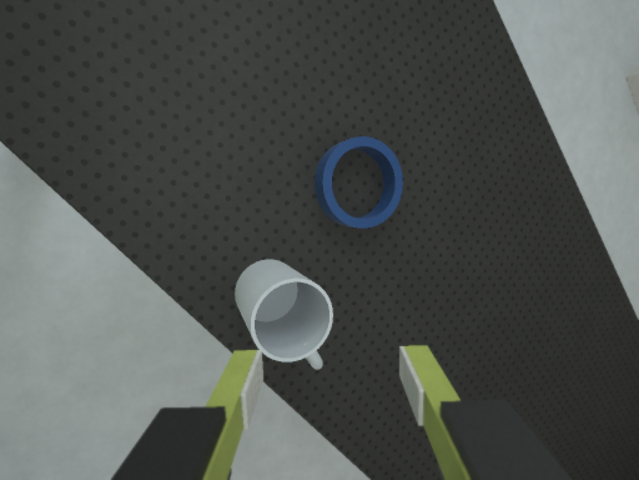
With the mug near (283, 311) set to zero depth, the spot at pixel (627, 365) sits at 25.8 centimeters.
With the spot at pixel (226, 23) set to zero depth, the spot at pixel (23, 250) sits at 49.7 centimeters.
With the spot at pixel (175, 120) set to zero depth, the spot at pixel (132, 413) sits at 63.2 centimeters.
The distance from the camera to the spot at pixel (240, 70) is 32.3 centimeters.
